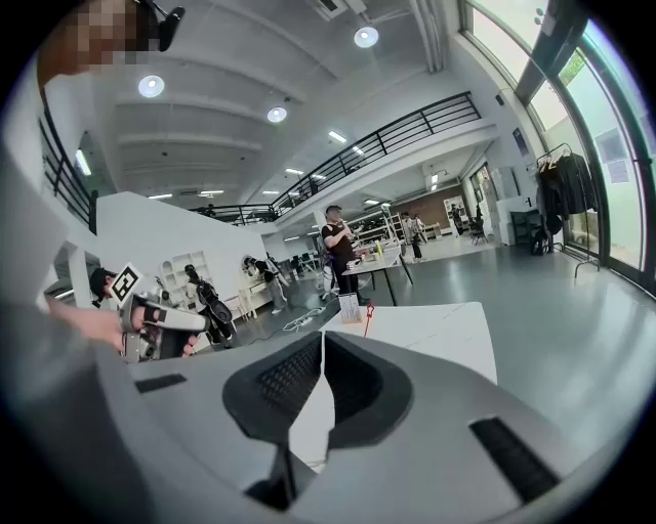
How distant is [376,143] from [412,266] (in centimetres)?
364.4

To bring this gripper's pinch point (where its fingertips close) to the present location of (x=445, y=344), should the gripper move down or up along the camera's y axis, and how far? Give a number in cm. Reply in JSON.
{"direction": "down", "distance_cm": 22.3}

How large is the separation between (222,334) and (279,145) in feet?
21.745

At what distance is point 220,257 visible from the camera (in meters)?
3.358

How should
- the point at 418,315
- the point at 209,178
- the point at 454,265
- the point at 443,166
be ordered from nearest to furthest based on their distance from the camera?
the point at 418,315 → the point at 454,265 → the point at 443,166 → the point at 209,178

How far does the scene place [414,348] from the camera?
0.425 meters

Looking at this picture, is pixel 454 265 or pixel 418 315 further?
pixel 454 265

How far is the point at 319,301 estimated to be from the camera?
3412 mm

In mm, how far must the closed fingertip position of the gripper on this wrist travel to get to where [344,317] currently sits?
690

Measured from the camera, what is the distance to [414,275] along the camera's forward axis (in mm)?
3035

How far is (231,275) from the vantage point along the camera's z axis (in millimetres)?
3455

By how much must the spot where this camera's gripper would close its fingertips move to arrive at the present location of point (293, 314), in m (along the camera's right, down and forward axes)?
(-0.650, 1.120, 2.921)

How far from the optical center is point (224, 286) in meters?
3.260

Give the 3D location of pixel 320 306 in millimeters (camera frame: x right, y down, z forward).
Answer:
(-112, 1010, 3100)

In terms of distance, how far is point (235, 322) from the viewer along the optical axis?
133.24 inches

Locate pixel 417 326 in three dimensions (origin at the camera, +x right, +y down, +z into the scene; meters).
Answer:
(0.357, 0.270, 0.519)

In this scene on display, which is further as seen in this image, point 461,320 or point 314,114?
point 314,114

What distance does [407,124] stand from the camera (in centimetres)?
292.8

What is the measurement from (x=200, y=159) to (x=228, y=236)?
4069 millimetres

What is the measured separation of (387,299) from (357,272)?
0.980 metres

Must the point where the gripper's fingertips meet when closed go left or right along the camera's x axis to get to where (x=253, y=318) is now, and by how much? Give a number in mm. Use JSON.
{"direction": "left", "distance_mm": 1718}

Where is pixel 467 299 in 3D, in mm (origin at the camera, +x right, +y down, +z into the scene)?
(1844, 542, 1551)

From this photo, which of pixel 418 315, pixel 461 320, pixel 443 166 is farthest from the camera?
pixel 443 166

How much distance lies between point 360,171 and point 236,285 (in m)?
4.357

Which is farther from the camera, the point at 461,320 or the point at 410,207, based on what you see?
the point at 410,207

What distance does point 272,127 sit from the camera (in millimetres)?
4391

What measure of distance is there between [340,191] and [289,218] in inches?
92.42
